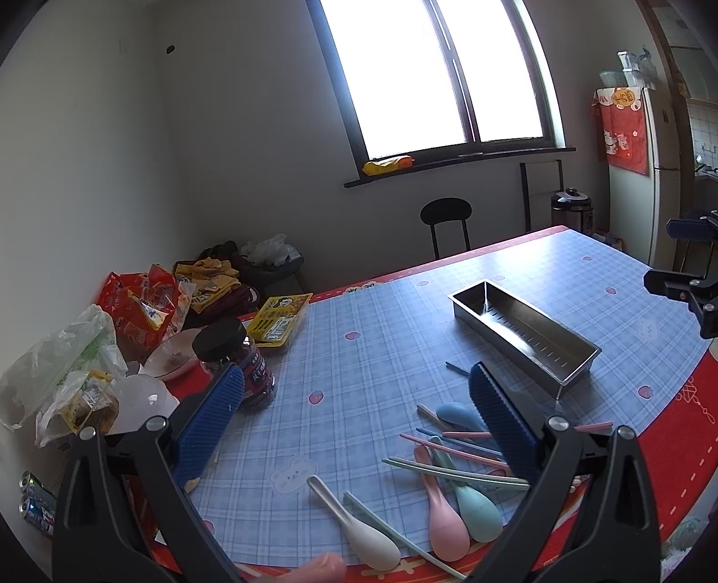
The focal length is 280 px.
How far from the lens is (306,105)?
1138mm

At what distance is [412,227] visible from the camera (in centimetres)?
142.3

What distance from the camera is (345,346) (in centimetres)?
52.6

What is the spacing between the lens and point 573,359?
326 mm

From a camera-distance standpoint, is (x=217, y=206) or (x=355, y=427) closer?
(x=355, y=427)

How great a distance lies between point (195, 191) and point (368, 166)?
0.903m

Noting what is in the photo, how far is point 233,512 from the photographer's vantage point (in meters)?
0.250

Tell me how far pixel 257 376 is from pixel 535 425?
0.418 m

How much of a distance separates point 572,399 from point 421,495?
0.762 feet

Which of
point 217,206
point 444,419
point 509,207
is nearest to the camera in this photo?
point 444,419

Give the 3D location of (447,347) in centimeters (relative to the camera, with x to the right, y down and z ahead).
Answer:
(14.8, 9.3, 44.9)

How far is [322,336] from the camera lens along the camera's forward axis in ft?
1.879

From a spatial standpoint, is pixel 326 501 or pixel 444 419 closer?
pixel 326 501

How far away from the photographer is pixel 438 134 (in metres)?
1.372

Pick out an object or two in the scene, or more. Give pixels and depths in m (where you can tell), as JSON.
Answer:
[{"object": "teal spoon", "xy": [472, 506], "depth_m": 0.204}, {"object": "table", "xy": [677, 424]}, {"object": "pink spoon", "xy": [442, 511], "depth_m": 0.210}, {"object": "white spoon", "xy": [357, 529], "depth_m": 0.213}]

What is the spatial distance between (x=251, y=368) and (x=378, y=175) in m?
1.157

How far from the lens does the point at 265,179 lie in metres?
1.252

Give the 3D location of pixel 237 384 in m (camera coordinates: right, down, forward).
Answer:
(-0.049, 0.038, 0.103)
